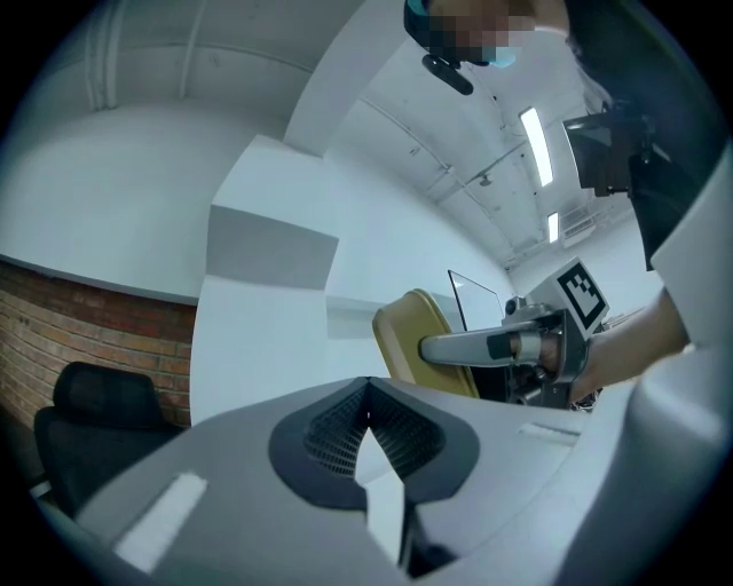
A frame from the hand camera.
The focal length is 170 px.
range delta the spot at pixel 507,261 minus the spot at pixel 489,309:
244 cm
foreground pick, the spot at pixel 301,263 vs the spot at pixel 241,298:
the spot at pixel 241,298
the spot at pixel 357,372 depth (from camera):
78 cm
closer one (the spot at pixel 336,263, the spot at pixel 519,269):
the spot at pixel 336,263
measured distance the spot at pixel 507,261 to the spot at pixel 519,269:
65 cm
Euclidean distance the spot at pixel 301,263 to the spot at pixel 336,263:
22 cm
